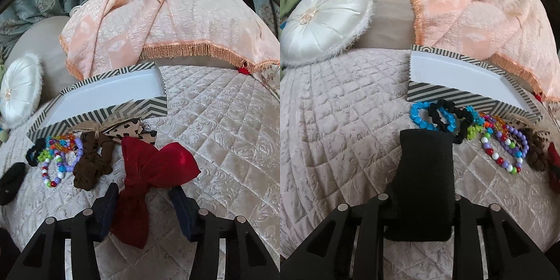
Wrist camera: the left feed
Question: How far does the box @ x=107, y=94 lie from the point of view of this shot?
1) 59 centimeters
2) 32 centimeters
3) 17 centimeters
Answer: 2

Question: Depth-wise, the surface at x=89, y=134 or the red bow @ x=154, y=170: which comes first?
1) the surface at x=89, y=134
2) the red bow @ x=154, y=170
Answer: 2

Question: Give me the range from the camera to the surface at x=118, y=261.
1) 8 centimeters
2) 4 centimeters
Answer: 1

Question: How far is the surface at x=121, y=128 from me, looking through this camera?
1) 2 centimeters
2) 16 centimeters
3) 3 centimeters
4) 7 centimeters
Answer: 2

Question: Find the depth of the surface at x=100, y=56.
1) 27 centimeters
2) 41 centimeters
Answer: 2

Question: How far is the surface at x=106, y=103 from where the picture was taken?
1) 29 centimeters
2) 15 centimeters
3) 56 centimeters
Answer: 1

Question: How far is it from the box @ x=107, y=94 over to the surface at x=118, y=261?
1) 7 centimeters
2) 15 centimeters
3) 72 centimeters
4) 33 centimeters
Answer: 4

Question: 20 centimeters: is the surface at x=237, y=162 farther than that from the camera?
1) No
2) Yes
Answer: 1

